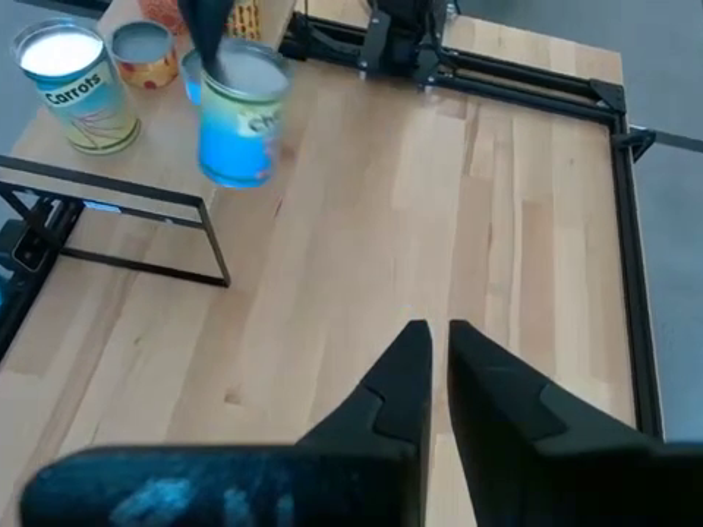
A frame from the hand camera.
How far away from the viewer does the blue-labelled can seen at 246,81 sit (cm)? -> 34.7 cm
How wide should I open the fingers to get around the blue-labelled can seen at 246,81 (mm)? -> 60 mm
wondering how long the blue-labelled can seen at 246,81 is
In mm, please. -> 115 mm
